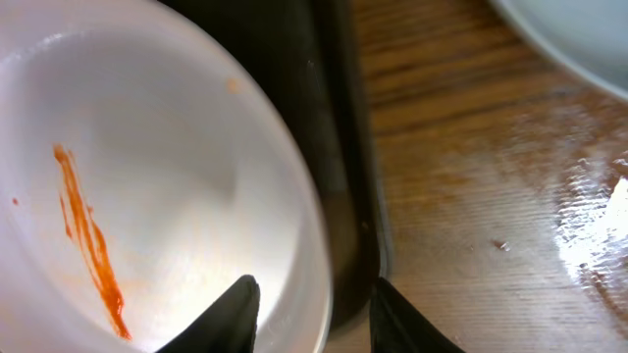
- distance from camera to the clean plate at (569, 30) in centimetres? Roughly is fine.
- about 9 centimetres
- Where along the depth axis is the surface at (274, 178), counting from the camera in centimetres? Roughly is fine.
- about 13 centimetres
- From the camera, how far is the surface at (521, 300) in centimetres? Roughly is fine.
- about 12 centimetres
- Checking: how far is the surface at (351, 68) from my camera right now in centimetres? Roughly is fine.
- about 11 centimetres
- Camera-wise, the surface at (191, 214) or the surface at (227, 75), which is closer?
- the surface at (227, 75)
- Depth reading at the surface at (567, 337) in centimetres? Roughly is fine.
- about 12 centimetres
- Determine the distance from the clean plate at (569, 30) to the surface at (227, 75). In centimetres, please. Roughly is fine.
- about 11 centimetres
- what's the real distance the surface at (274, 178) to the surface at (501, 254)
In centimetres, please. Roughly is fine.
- about 9 centimetres
